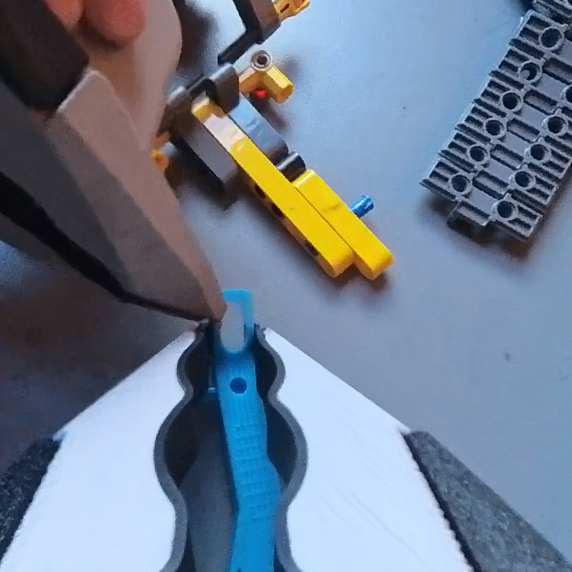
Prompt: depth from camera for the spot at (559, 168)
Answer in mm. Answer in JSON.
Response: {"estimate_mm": 187}

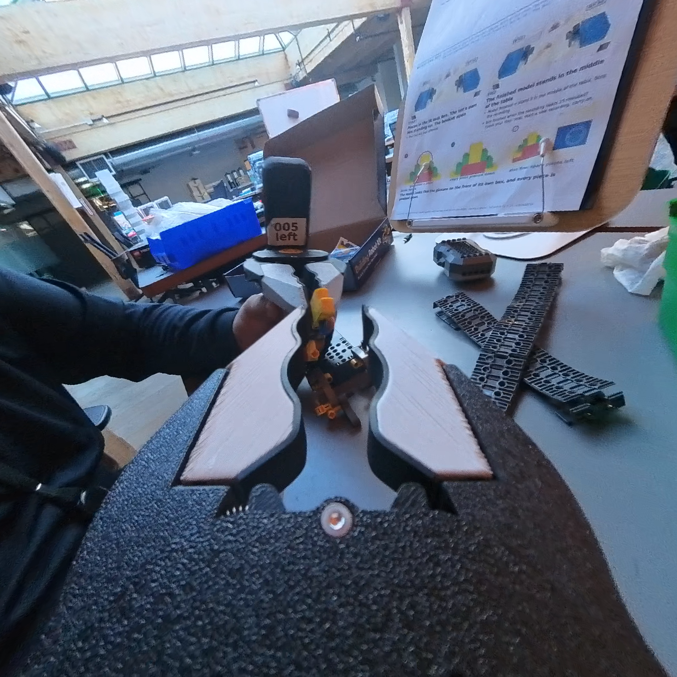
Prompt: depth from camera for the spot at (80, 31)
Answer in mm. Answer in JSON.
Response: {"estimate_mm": 3374}

